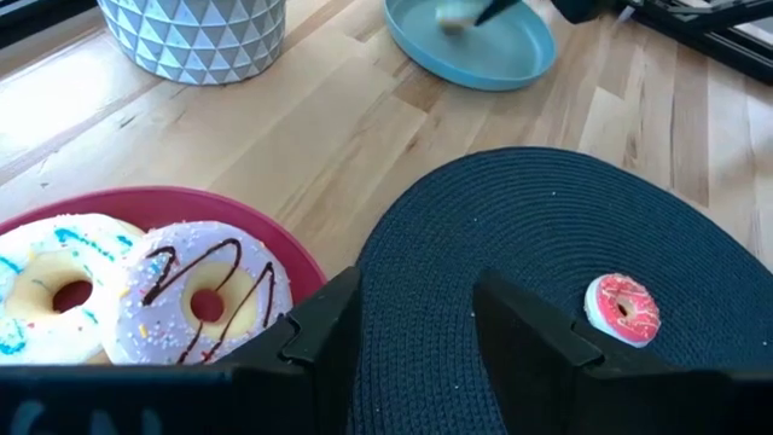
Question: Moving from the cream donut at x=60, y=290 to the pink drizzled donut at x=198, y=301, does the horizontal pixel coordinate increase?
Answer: Yes.

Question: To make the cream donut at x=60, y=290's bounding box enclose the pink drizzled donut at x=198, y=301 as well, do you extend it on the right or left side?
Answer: Right.

